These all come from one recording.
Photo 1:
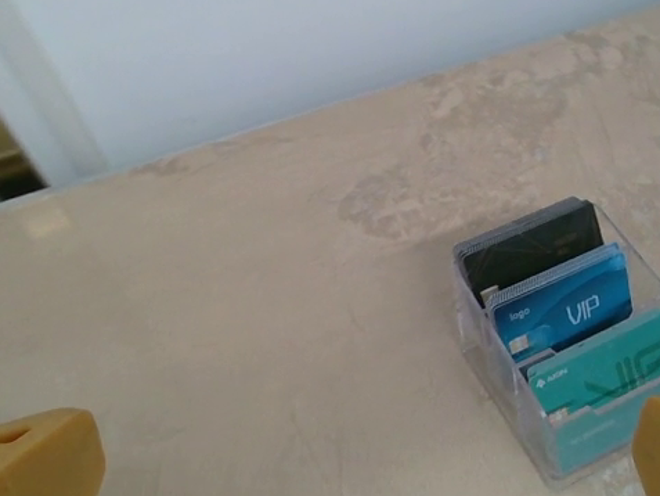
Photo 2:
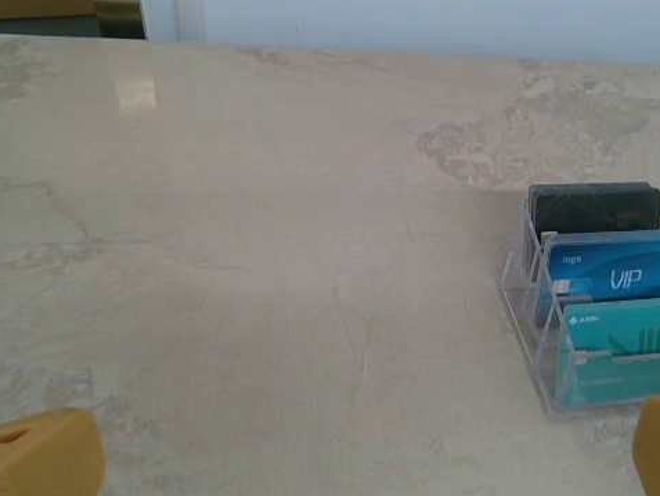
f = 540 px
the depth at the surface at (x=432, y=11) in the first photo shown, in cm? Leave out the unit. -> 56.4
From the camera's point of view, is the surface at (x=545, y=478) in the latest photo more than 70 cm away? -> no
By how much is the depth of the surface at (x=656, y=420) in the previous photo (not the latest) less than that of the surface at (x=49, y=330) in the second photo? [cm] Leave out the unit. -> 23.6
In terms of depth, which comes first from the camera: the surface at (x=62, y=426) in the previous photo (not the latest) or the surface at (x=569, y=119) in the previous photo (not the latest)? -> surface at (x=62, y=426) in the previous photo (not the latest)
